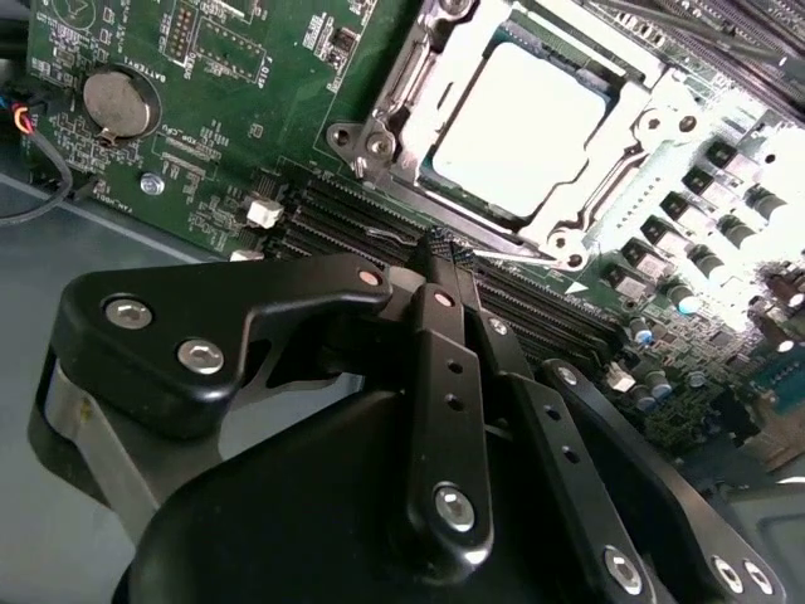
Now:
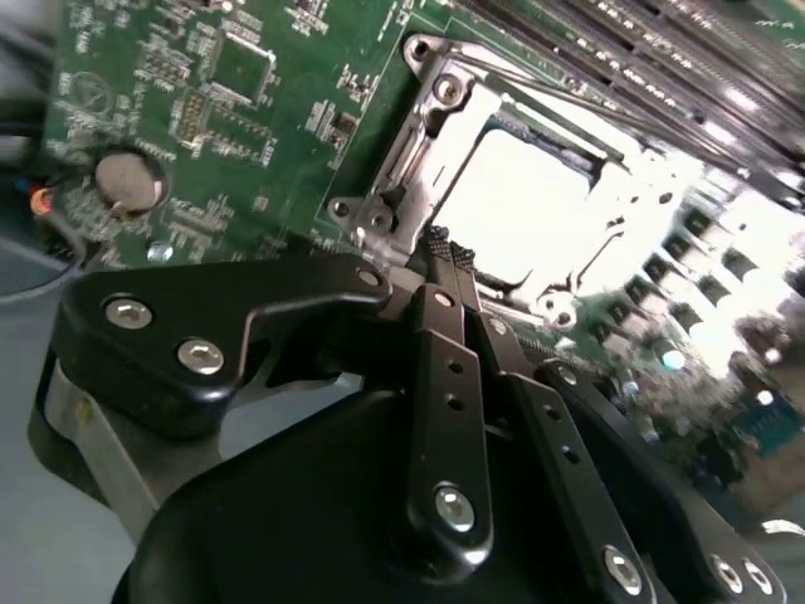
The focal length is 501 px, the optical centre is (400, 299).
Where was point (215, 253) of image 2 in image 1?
[210, 185]
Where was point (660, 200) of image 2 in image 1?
[682, 127]
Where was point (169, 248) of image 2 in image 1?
[161, 181]
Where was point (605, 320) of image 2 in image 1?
[619, 262]
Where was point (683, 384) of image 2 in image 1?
[699, 334]
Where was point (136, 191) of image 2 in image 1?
[125, 115]
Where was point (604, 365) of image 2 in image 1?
[616, 313]
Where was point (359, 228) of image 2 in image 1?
[359, 158]
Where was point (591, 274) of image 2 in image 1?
[605, 210]
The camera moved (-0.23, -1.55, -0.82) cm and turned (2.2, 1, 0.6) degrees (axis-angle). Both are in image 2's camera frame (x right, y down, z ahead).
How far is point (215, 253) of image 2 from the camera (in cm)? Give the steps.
Match in image 1: (210, 185)
Lens distortion: small
Without the rotation = (210, 185) rotated by (-2.2, -1, -0.6) degrees = (200, 206)
Parallax in y = 206 - 253 = -47 px
Pixels from centre = 206 - 299 = -93 px
Depth = (focal length × move down - pixels from centre × move ahead) / parallax = (501 × (-1.55) - (-93) × (-0.82)) / (-47) = (-776.55 - 76.26) / (-47) = -852.81 / (-47) = 18.1 cm
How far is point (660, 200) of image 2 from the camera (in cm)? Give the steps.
Match in image 1: (682, 127)
Lens distortion: small
Without the rotation = (682, 127) rotated by (-2.2, -1, -0.6) degrees = (666, 147)
Parallax in y = 147 - 200 = -53 px
Pixels from centre = 147 - 299 = -152 px
Depth = (focal length × move down - pixels from centre × move ahead) / parallax = (501 × (-1.55) - (-152) × (-0.82)) / (-53) = (-776.55 - 124.64) / (-53) = -901.19 / (-53) = 17.0 cm
